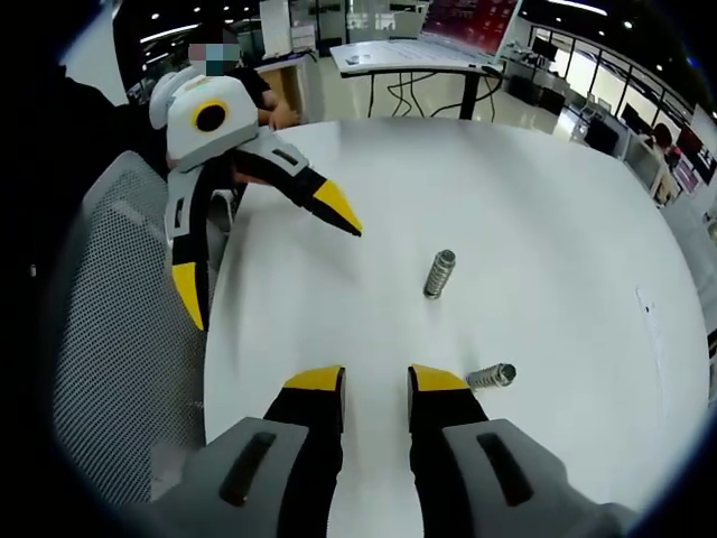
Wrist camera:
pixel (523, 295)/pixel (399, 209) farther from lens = pixel (399, 209)
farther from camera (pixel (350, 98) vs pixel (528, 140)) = pixel (350, 98)
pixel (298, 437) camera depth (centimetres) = 5.3
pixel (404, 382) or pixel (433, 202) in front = pixel (404, 382)
